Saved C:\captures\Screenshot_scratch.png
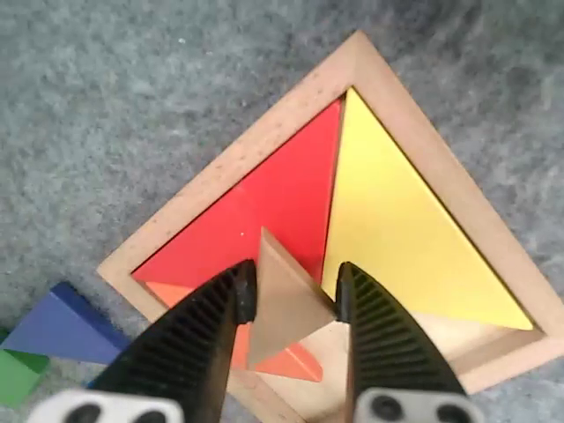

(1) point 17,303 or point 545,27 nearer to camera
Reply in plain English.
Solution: Between point 17,303 and point 545,27, the one that comes first in depth is point 545,27.
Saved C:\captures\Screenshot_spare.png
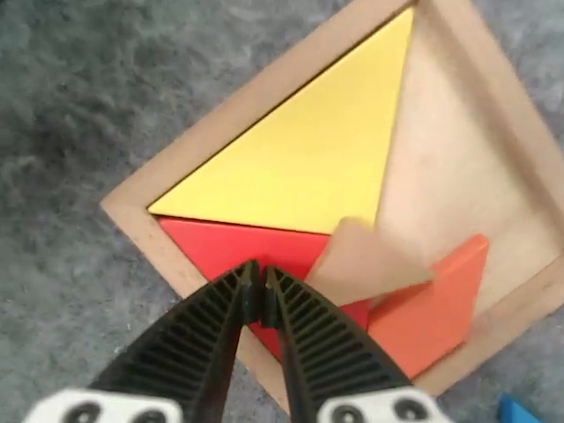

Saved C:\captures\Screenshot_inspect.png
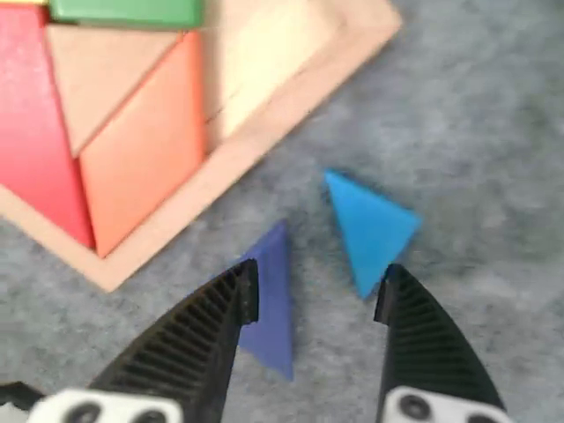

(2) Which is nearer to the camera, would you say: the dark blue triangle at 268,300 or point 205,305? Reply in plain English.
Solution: In the depth comparison of the dark blue triangle at 268,300 and point 205,305, the closer one is point 205,305.
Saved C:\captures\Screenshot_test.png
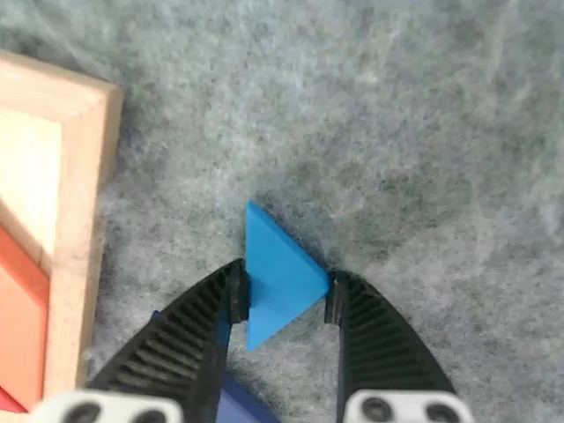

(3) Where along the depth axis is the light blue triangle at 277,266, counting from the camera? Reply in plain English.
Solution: The camera sees the light blue triangle at 277,266 at a depth of 10.9 cm.
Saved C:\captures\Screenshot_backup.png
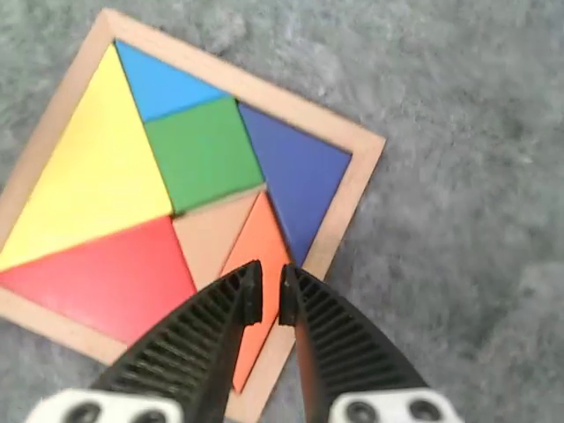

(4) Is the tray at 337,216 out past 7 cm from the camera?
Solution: yes
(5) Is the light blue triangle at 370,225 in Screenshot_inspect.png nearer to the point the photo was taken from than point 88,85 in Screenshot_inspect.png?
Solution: no
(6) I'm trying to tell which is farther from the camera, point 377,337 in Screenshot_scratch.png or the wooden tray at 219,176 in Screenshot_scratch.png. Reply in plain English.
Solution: Between point 377,337 in Screenshot_scratch.png and the wooden tray at 219,176 in Screenshot_scratch.png, the greater distance from the camera belongs to the wooden tray at 219,176 in Screenshot_scratch.png.
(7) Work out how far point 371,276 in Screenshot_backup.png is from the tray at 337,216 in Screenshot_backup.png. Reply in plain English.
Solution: The 3D distance between point 371,276 in Screenshot_backup.png and the tray at 337,216 in Screenshot_backup.png comes to 3.0 cm.
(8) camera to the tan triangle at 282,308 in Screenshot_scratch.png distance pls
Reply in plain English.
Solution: The distance from the camera to the tan triangle at 282,308 in Screenshot_scratch.png comes out to 12.0 cm.
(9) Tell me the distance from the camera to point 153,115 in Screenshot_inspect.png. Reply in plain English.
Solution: Measured from the camera, point 153,115 in Screenshot_inspect.png is 10.9 cm away.
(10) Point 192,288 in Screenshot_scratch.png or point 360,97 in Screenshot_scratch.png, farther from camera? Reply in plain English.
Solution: Of point 192,288 in Screenshot_scratch.png and point 360,97 in Screenshot_scratch.png, the more distant from the viewpoint is point 192,288 in Screenshot_scratch.png.
